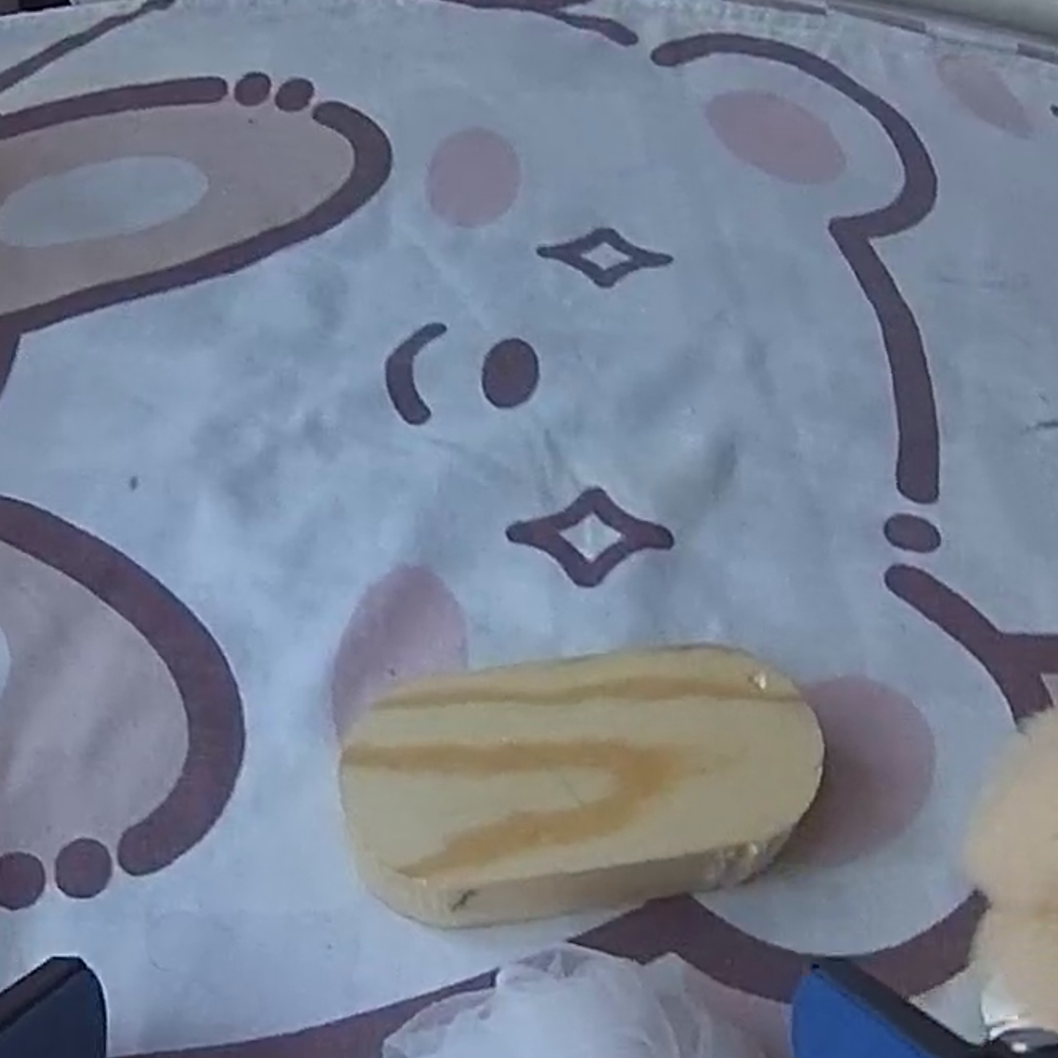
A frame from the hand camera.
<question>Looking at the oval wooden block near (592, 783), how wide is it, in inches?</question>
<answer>1.9</answer>
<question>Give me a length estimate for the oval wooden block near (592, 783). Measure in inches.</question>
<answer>3.6</answer>
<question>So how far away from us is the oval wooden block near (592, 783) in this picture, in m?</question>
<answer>0.222</answer>
